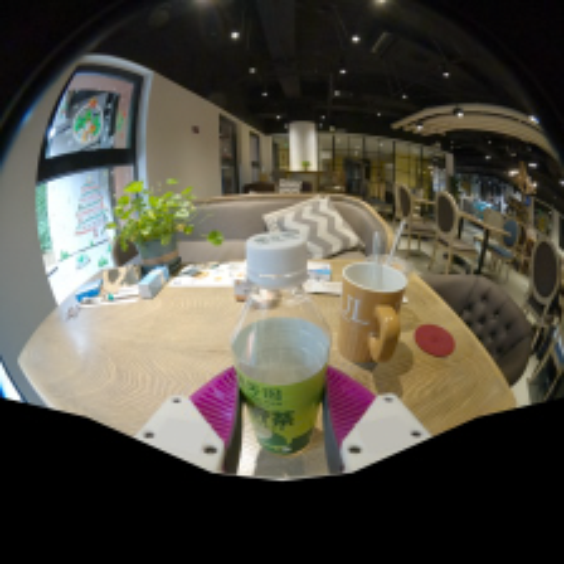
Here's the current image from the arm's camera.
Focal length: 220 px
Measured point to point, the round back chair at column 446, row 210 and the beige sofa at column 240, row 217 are 2.067 m apart.
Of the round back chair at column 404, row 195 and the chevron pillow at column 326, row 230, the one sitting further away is the round back chair.
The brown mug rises 0.128 m from the table.
